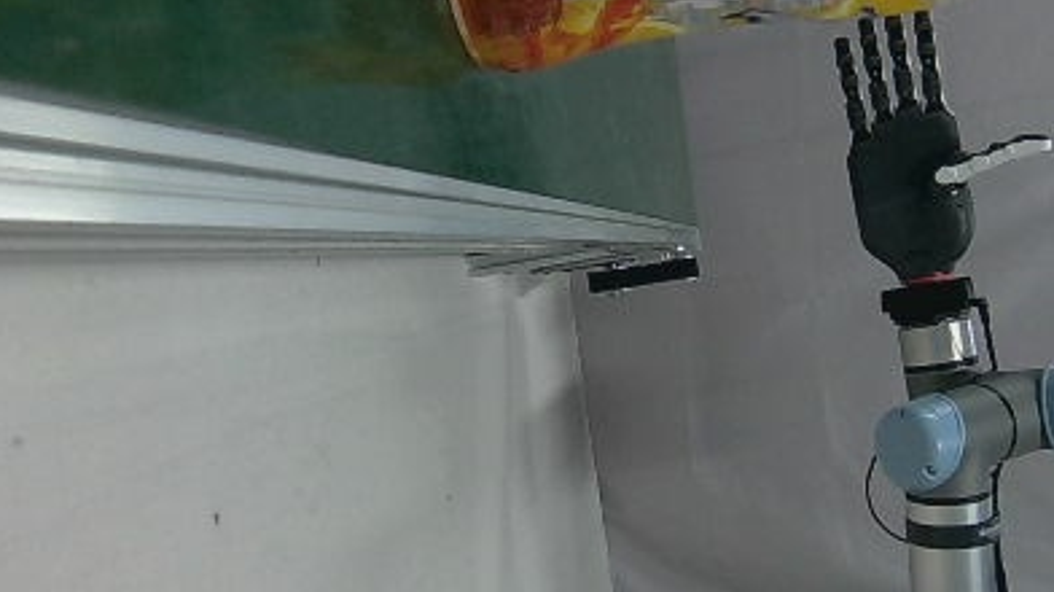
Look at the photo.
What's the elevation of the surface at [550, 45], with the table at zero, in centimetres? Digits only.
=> 22.9
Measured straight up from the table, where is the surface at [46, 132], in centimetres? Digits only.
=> 20.2
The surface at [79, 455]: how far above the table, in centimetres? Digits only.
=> 0.0
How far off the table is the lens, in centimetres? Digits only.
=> 31.6
